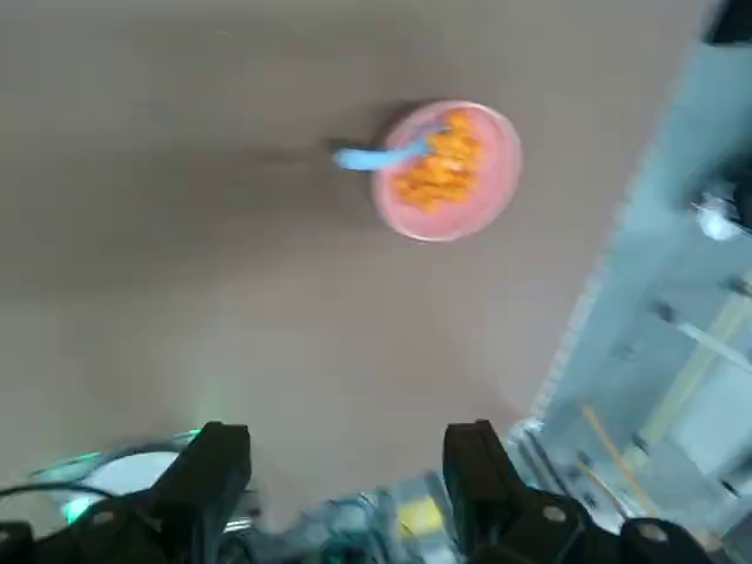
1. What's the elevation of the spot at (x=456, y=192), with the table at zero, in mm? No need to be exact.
about 27 millimetres
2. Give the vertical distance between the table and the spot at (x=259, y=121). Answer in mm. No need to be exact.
about 0 millimetres
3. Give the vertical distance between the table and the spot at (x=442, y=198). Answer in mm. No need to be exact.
about 25 millimetres
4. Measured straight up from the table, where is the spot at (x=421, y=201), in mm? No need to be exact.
about 25 millimetres
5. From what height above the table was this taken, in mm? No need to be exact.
about 404 millimetres
